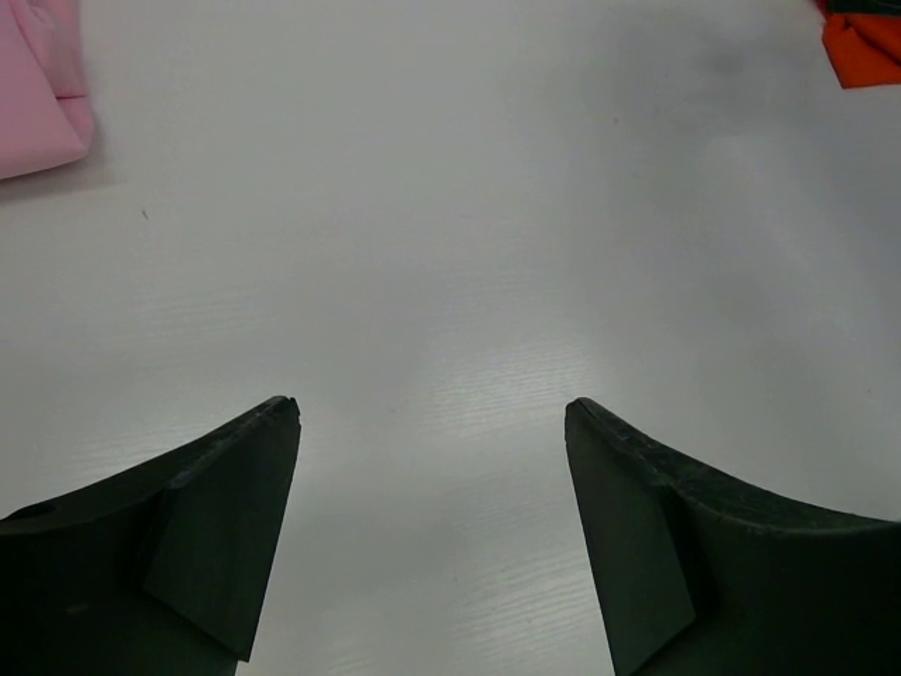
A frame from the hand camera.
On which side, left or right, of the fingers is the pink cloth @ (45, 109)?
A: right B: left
B
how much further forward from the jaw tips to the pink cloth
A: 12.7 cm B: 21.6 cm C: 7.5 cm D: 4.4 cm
B
